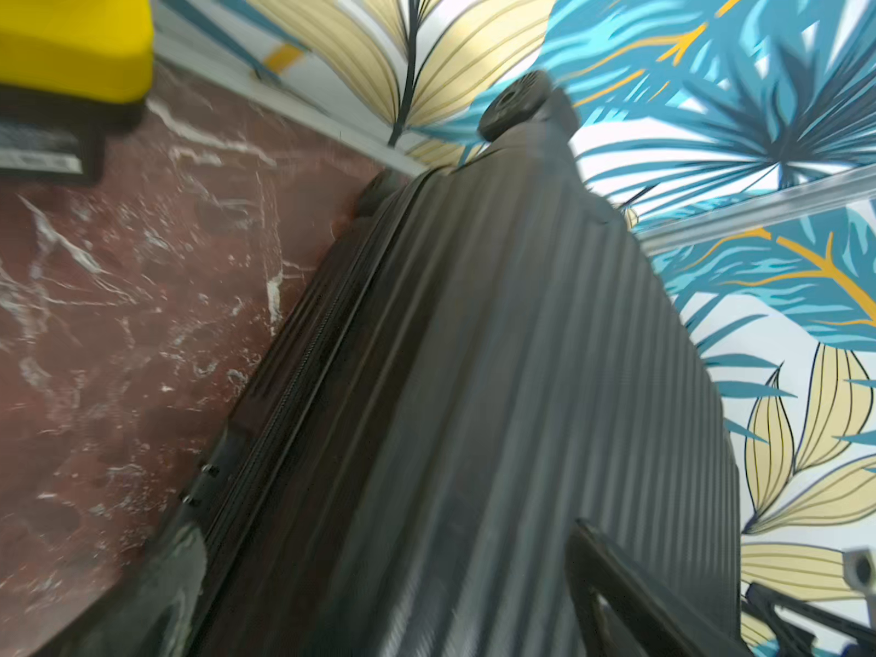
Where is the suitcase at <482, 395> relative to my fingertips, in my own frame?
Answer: right 0.029 m, up 0.021 m, forward 0.027 m
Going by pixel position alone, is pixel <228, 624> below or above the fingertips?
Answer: below
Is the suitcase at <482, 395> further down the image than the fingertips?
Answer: no
